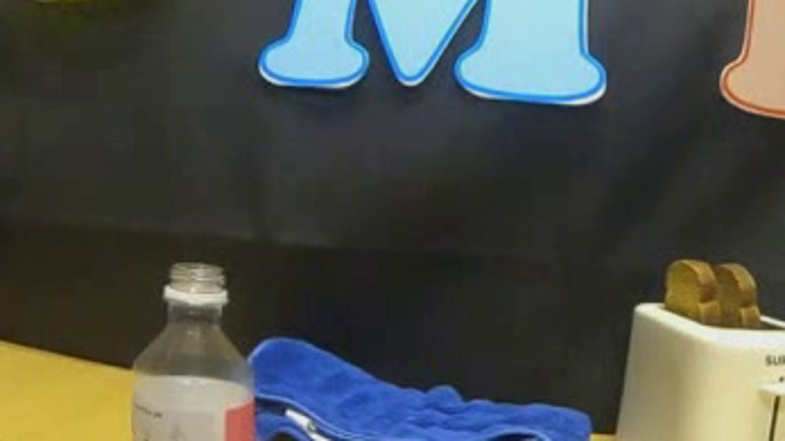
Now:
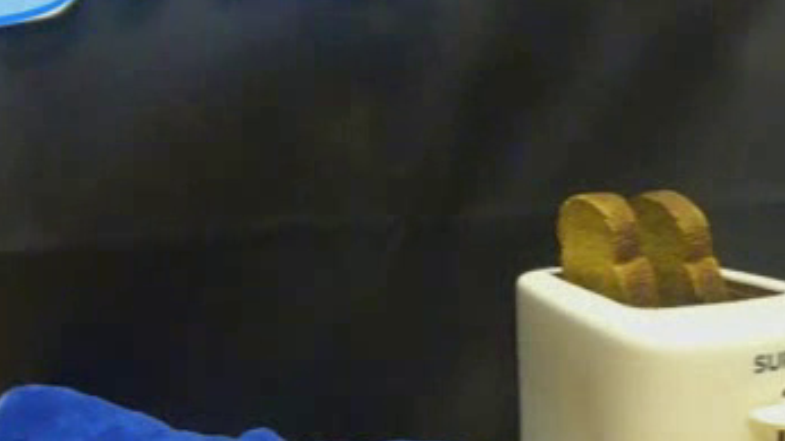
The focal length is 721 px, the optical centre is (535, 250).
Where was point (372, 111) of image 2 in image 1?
[555, 188]
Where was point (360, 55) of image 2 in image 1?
[553, 150]
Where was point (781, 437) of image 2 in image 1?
[776, 402]
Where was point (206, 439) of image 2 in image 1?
[403, 389]
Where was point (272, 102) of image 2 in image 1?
[491, 173]
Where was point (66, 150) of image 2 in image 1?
[341, 183]
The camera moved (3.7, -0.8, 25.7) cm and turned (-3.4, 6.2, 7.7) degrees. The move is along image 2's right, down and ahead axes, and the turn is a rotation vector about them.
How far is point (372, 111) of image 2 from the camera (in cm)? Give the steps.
Match in image 1: (555, 188)
Lens distortion: too large to triangulate
Depth by eye ≈ 45.5 cm
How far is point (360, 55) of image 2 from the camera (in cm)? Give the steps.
Match in image 1: (553, 150)
Lens distortion: too large to triangulate
Depth by eye ≈ 44.6 cm
